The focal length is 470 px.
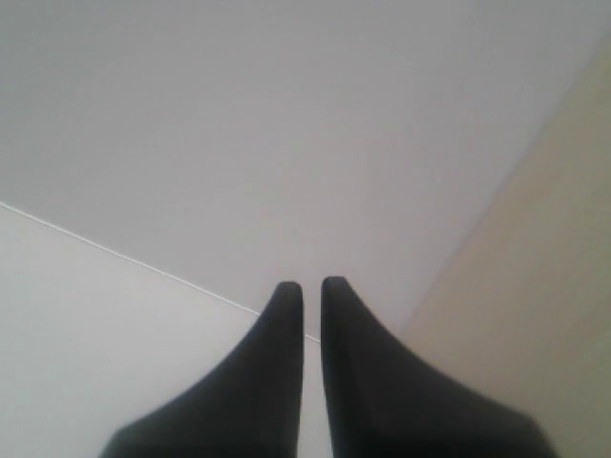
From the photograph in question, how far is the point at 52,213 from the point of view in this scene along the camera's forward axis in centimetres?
73.7

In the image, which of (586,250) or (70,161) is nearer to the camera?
(586,250)

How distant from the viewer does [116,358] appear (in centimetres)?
69.0

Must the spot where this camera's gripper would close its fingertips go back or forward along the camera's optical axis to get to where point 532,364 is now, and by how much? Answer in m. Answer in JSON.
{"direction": "forward", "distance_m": 0.313}

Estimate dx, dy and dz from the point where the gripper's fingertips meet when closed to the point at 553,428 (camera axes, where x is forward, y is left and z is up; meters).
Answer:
(0.253, -0.194, -0.142)

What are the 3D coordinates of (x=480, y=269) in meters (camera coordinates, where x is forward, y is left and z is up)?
(0.615, -0.230, -0.080)

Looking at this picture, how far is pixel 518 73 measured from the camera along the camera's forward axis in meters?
0.605

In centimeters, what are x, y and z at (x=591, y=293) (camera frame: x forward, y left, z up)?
(40.6, -24.6, -7.3)

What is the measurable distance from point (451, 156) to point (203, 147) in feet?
1.139

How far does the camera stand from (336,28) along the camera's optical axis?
586 millimetres

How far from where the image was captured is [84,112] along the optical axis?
0.656m

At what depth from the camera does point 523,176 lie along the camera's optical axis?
0.627 meters

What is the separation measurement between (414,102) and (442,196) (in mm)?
145

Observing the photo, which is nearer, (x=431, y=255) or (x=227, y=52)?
(x=227, y=52)

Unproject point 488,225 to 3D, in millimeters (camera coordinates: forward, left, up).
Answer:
(656, -256, -25)

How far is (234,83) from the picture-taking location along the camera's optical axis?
62.5 centimetres

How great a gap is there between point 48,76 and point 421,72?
49.3 centimetres

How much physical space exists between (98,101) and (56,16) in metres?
0.112

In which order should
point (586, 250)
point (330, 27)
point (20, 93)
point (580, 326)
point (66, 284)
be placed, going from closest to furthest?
point (580, 326), point (586, 250), point (330, 27), point (20, 93), point (66, 284)

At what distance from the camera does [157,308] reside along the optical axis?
29.82 inches

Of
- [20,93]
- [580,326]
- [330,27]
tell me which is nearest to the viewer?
[580,326]

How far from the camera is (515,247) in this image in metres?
0.561

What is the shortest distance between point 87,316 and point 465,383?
1.759ft

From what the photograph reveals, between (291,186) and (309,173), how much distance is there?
0.034 metres

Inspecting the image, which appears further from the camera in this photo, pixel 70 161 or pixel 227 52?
pixel 70 161

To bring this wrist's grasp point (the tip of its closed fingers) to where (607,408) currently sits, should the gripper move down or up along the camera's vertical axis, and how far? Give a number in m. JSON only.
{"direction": "down", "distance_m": 0.110}

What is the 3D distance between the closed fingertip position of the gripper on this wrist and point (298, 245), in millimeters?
610
